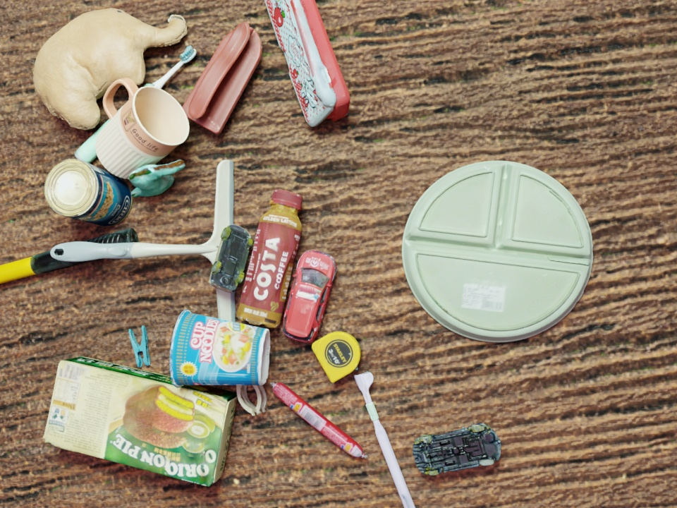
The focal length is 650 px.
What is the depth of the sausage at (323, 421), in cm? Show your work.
Edges: (271, 383), (365, 458)
Physical size ≈ 15.4 cm
Size in the image = √((365 - 271)² + (458 - 383)²) = 120 px
Distance from the camera = focal length × physical size / size in the image = 650 × 15.4 / 120 = 83.4 cm
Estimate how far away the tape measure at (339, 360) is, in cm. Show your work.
Edges: (328, 333), (350, 373)
Physical size ≈ 5.9 cm
Size in the image = √((350 - 328)² + (373 - 333)²) = 46 px
Distance from the camera = focal length × physical size / size in the image = 650 × 5.9 / 46 = 83.4 cm
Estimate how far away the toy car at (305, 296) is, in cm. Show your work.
Edges: (321, 251), (295, 341)
Physical size ≈ 12.1 cm
Size in the image = √((321 - 295)² + (341 - 251)²) = 94 px
Distance from the camera = focal length × physical size / size in the image = 650 × 12.1 / 94 = 83.7 cm
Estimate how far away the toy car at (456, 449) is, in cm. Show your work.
Edges: (414, 458), (500, 441)
Physical size ≈ 10.7 cm
Size in the image = √((500 - 414)² + (458 - 441)²) = 88 px
Distance from the camera = focal length × physical size / size in the image = 650 × 10.7 / 88 = 79.0 cm
